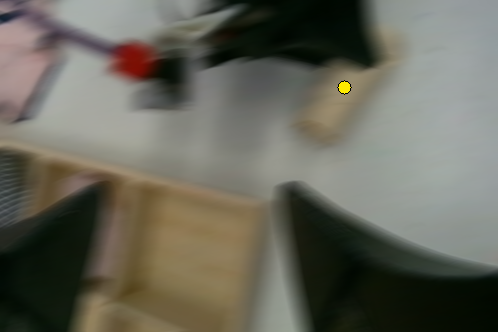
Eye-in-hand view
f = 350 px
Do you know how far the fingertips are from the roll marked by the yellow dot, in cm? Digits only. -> 17
